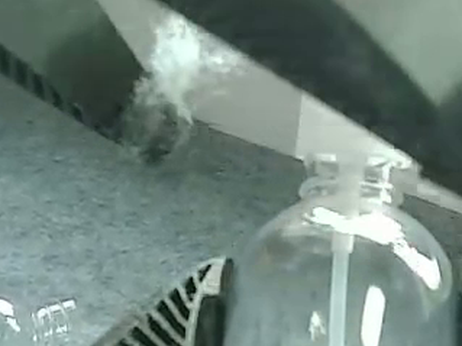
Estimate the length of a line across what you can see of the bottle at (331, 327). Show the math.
Actual span ~ 3.9 cm
Edge pixels: (227, 321), (455, 335)
Apparent span = sqrt((455 - 227)**2 + (335 - 321)**2) = 228 px
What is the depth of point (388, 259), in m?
0.11
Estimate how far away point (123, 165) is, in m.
0.45
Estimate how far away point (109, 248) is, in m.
0.36
